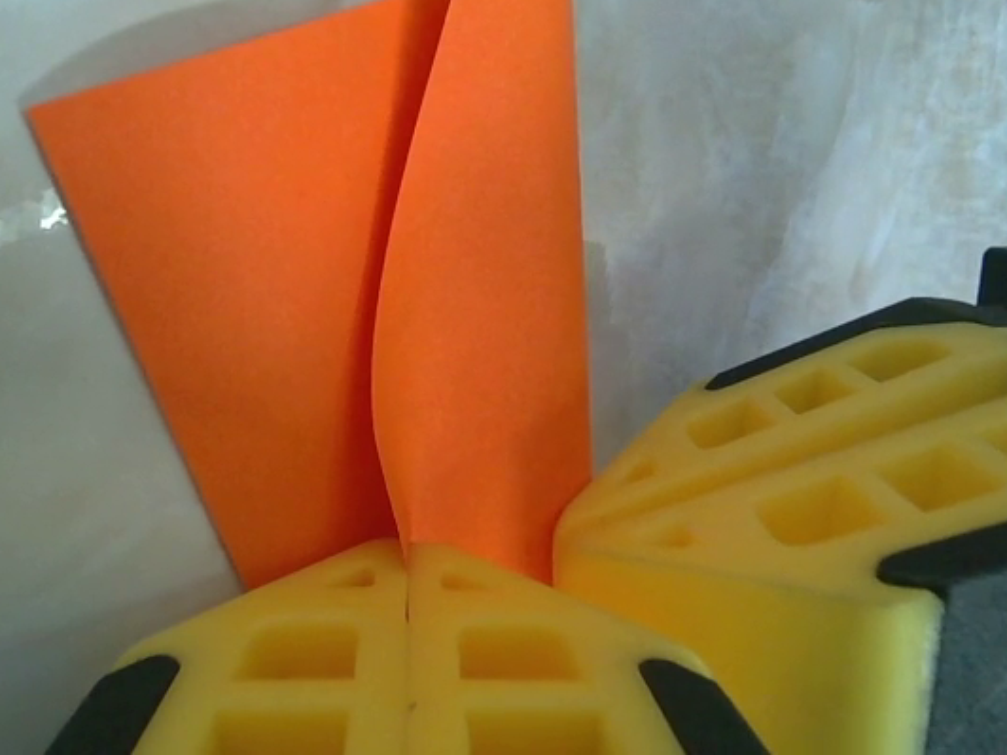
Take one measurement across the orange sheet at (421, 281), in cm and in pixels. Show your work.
Real size ~ 7.5 cm
Opposite edges: (303, 26), (548, 555)
Apparent size = sqrt((548 - 303)**2 + (555 - 26)**2) = 583 px
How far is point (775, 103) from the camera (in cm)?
15.5
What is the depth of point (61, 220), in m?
0.068
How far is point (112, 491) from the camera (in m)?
0.073
